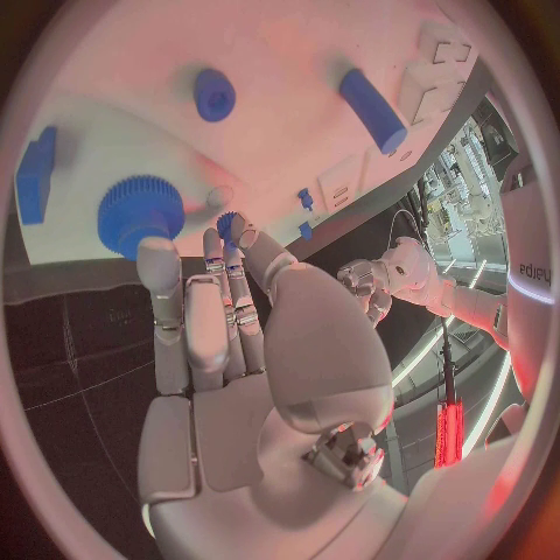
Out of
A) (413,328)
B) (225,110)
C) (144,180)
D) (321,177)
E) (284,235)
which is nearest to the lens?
(225,110)

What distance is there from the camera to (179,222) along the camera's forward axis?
9.6 centimetres

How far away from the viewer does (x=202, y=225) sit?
13.9cm

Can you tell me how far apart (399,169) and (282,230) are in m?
0.244

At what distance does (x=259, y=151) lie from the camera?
3.32 inches

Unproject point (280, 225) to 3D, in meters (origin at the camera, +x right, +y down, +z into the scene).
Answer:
(0.010, -0.066, 0.237)

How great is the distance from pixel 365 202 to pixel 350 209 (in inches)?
1.86

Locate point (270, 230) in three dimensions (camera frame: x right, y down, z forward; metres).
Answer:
(-0.006, -0.059, 0.233)

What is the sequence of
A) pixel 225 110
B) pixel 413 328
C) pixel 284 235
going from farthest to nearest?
pixel 413 328 → pixel 284 235 → pixel 225 110

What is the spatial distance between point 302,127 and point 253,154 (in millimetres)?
33

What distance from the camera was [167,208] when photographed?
0.081 metres

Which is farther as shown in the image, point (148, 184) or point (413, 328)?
point (413, 328)

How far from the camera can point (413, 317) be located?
1026 millimetres

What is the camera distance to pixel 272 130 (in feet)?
0.239

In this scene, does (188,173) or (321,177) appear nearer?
(188,173)

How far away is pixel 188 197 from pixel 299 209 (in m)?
0.154

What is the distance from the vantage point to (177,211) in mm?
89

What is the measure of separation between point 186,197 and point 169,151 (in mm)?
38

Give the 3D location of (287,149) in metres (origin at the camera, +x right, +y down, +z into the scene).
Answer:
(0.009, -0.072, 0.095)

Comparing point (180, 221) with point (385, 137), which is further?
point (180, 221)

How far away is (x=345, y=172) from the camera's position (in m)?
0.158

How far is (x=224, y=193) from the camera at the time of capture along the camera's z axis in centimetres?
11.6

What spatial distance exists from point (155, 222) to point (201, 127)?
4.9 centimetres
